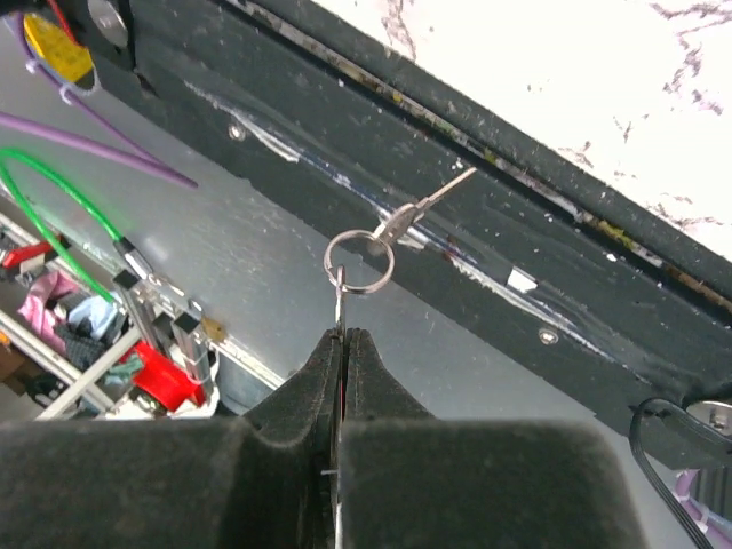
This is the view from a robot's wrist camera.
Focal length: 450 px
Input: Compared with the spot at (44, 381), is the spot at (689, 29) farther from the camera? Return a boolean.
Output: False
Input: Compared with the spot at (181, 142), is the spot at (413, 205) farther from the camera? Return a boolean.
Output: False
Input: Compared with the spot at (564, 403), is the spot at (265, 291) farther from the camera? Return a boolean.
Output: True
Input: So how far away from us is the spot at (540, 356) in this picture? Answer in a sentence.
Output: The photo places the spot at (540, 356) at a depth of 29.9 cm.
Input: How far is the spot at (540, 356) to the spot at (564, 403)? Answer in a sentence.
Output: The spot at (564, 403) lies at a distance from the spot at (540, 356) of about 5.4 cm.
